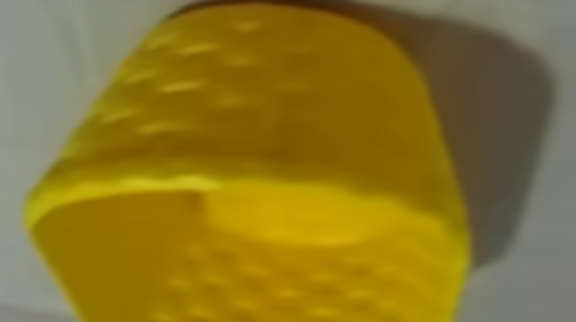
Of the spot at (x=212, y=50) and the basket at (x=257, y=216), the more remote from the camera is the basket at (x=257, y=216).
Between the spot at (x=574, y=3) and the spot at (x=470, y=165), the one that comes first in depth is the spot at (x=574, y=3).
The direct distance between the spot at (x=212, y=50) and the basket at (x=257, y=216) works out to 192 mm.
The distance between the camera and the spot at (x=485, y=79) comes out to 408 mm.
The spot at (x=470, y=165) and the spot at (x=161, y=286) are 201 mm apart.
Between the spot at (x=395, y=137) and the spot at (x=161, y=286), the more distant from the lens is the spot at (x=161, y=286).
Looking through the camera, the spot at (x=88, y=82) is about 444 mm away.
